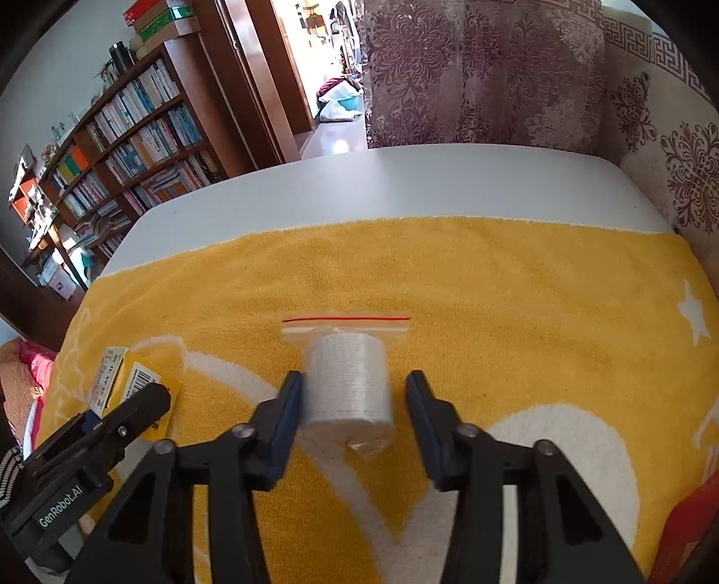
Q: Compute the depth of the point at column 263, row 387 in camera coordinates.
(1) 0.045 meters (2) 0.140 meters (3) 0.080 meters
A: 2
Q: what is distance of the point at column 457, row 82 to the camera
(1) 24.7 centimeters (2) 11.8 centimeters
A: 1
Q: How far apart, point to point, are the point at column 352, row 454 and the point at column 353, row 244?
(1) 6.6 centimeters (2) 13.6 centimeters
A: 2
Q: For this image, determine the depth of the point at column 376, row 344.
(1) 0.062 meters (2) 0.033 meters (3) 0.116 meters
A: 3
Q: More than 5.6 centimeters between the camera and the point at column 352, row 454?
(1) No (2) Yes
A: 2
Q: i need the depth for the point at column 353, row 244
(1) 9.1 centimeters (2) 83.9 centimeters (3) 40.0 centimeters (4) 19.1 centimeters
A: 4
